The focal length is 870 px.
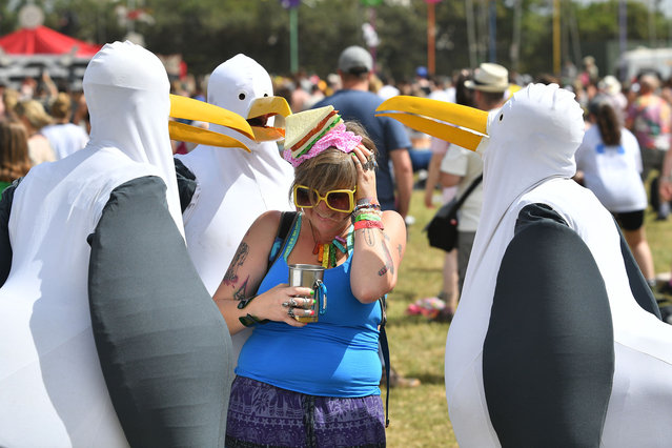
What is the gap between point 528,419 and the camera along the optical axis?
2.48m

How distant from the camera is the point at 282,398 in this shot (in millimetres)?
2781

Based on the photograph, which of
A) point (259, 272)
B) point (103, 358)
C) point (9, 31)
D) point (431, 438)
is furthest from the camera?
point (9, 31)

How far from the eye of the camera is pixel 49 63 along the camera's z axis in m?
21.5

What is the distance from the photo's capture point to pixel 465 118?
9.82 feet

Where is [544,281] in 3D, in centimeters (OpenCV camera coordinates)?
(60, 16, 249)

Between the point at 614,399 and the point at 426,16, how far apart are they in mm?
56535

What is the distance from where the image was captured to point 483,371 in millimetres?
2596

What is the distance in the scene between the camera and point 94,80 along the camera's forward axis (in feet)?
8.78

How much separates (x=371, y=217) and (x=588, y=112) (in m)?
5.23

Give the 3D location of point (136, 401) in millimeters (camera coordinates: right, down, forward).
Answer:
(-547, 485, 2375)

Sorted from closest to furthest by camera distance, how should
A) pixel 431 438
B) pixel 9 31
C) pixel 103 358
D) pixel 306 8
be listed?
pixel 103 358, pixel 431 438, pixel 306 8, pixel 9 31

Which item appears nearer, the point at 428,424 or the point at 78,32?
the point at 428,424

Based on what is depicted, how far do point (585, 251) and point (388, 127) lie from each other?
3.38 metres

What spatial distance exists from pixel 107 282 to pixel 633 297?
5.26ft

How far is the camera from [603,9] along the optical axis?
79688mm

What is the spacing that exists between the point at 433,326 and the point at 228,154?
12.6ft

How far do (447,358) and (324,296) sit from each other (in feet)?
1.57

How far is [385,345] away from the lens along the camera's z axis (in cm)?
300

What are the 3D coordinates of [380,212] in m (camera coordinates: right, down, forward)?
(0.15, -0.04, 2.86)

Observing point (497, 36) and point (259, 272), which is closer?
point (259, 272)

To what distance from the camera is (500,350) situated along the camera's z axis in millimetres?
2539

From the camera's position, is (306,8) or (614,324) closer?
(614,324)
